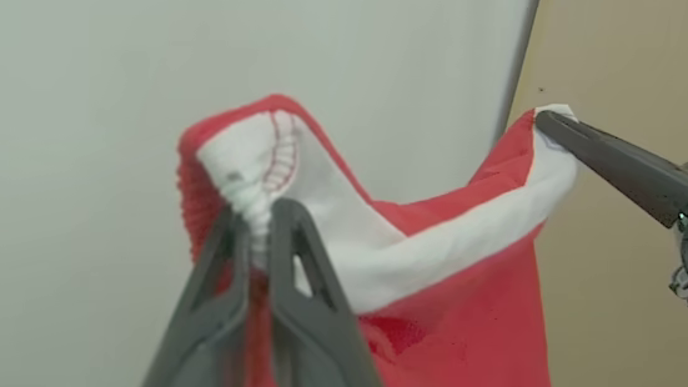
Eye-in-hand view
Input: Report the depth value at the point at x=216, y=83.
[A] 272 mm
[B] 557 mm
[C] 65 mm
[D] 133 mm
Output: B
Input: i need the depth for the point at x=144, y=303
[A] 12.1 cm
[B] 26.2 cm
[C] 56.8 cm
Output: C
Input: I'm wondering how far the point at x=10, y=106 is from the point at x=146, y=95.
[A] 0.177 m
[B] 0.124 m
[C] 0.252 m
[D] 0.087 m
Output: B
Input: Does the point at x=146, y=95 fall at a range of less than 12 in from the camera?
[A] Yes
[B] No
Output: B
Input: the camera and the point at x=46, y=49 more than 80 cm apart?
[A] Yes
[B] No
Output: B
